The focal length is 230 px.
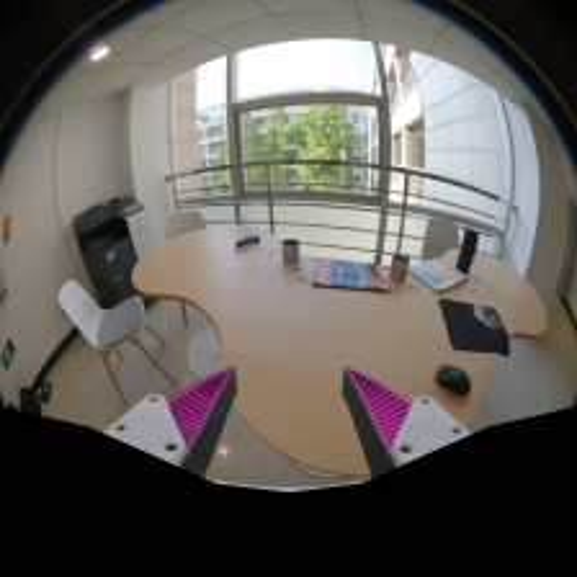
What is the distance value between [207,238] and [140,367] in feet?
3.65

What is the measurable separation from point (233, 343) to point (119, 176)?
264.9 cm

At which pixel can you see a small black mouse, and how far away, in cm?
[454, 379], 37.8 cm

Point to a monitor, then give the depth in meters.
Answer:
(467, 253), 0.789 meters

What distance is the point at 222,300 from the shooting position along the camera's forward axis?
2.422 feet

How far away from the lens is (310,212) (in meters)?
2.14

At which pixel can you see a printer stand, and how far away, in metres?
[109,245], 1.469 metres

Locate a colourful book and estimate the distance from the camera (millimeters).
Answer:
[351, 274], 833 millimeters

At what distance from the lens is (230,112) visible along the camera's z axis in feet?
5.72

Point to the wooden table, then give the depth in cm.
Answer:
(284, 323), 63.2 cm

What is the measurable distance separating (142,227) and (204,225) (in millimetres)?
631

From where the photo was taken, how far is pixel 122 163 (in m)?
1.71

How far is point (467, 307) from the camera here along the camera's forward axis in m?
0.62

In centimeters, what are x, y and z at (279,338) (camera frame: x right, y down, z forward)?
(-2.5, 13.4, 58.4)

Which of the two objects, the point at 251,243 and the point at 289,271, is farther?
the point at 251,243

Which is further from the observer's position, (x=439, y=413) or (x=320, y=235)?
(x=320, y=235)

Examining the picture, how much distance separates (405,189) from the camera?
1678 mm

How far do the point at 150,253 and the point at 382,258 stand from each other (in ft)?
6.68

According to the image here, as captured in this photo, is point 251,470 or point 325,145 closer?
point 251,470

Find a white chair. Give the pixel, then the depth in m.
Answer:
(109, 320), 1.085 m

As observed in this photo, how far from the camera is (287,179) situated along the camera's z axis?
6.672 feet

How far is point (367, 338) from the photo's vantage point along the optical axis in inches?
22.09

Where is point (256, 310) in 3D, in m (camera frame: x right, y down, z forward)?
(-0.100, 0.069, 0.688)
